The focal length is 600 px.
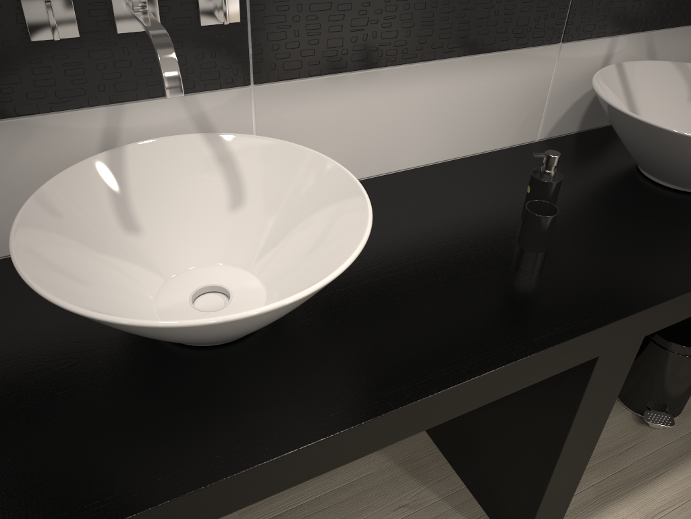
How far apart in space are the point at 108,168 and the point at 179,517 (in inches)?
24.5

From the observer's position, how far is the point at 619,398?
2.04 metres

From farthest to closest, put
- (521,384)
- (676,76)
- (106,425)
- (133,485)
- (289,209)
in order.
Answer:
(676,76) → (289,209) → (521,384) → (106,425) → (133,485)

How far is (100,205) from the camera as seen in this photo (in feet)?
3.51

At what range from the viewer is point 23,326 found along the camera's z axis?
3.38ft

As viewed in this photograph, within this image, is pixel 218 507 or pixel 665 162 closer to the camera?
pixel 218 507

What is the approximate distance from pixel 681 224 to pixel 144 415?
48.3 inches

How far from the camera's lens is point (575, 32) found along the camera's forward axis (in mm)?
1580

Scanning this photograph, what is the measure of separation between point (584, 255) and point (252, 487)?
0.83m

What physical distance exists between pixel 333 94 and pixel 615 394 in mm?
900

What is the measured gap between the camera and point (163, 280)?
1.11m

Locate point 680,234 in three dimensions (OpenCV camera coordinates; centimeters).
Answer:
(76, -1, 136)

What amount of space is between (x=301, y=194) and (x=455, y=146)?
0.62m

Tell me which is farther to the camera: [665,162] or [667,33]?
[667,33]

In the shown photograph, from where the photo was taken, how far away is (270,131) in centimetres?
131

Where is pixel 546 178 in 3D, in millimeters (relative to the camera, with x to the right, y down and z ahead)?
(407, -124, 1212)

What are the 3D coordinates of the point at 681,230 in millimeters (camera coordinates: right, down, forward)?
(769, -22, 1370)

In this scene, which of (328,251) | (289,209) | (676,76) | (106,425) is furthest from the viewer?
(676,76)

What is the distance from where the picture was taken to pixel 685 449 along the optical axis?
6.21 ft

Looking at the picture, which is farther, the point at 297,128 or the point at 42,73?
the point at 297,128

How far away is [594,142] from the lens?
1.74 m

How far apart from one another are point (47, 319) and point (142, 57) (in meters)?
0.50

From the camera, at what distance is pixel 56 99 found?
1.08 metres
